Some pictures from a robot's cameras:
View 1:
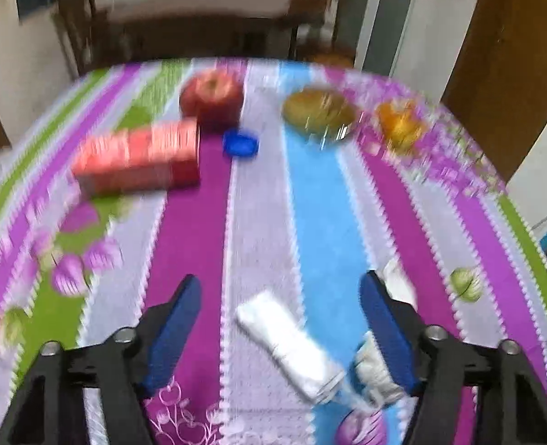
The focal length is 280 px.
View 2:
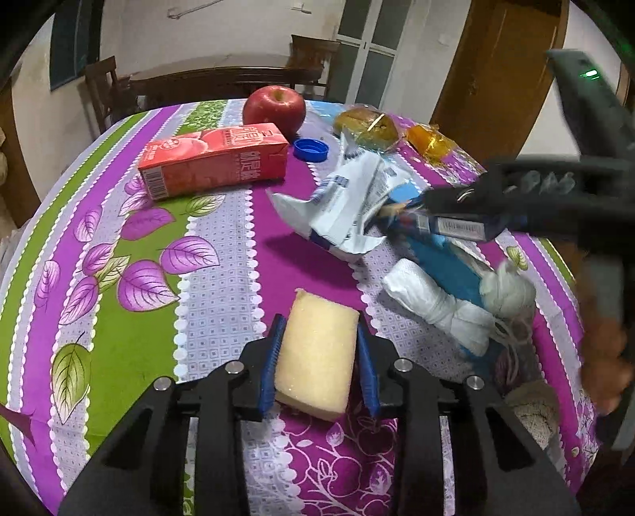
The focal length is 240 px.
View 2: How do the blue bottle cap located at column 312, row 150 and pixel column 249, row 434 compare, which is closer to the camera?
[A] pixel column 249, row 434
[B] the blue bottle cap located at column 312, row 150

A

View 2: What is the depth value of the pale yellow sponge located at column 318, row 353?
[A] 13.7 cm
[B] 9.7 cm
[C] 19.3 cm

B

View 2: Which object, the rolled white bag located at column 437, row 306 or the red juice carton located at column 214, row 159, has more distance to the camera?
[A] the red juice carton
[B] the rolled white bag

A

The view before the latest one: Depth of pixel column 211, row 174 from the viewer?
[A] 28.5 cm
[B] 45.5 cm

A

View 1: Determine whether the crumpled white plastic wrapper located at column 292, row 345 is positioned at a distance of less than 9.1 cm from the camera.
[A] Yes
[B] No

B

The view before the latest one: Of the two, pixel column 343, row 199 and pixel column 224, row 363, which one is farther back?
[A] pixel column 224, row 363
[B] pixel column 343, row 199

B

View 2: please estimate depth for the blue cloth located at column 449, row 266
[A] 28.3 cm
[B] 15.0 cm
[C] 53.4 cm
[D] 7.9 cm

B

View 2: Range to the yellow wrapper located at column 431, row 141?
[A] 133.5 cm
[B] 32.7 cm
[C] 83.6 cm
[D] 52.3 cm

B

